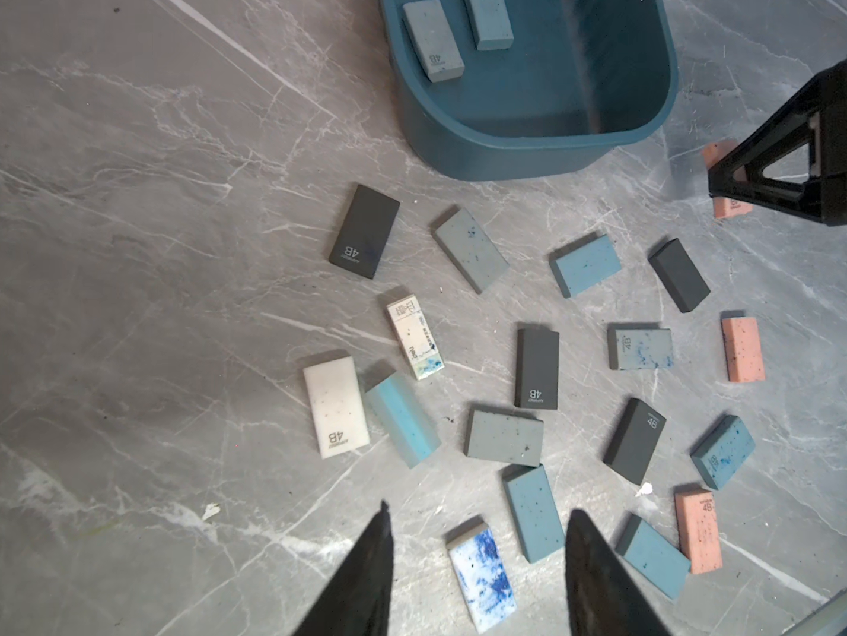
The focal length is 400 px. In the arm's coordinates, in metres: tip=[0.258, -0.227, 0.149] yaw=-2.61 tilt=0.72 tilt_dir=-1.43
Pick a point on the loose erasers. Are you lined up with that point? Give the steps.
Loose erasers: pixel (536, 366)
Going straight down, the gripper lands at: (410, 453)
Offset right in the picture ≈ 0.074 m
Offset up in the picture ≈ 0.043 m
Picture right, in the arm's axes = (cos(yaw), sin(yaw)) = (cos(-2.61), sin(-2.61)) = (-0.862, -0.507)
Picture up, in the arm's axes = (-sin(yaw), cos(yaw)) = (0.507, -0.862)
Move = offset right * picture right + offset up * picture up = 0.074 * (-0.862, -0.507) + 0.043 * (0.507, -0.862) = (-0.042, -0.075) m
Target = tip + move = (0.258, -0.227) + (-0.042, -0.075) = (0.216, -0.302) m
Distance to move = sqrt((-0.042)^2 + (-0.075)^2) = 0.086 m
Lined up (within 0.02 m)? 0.086 >= 0.02, so no
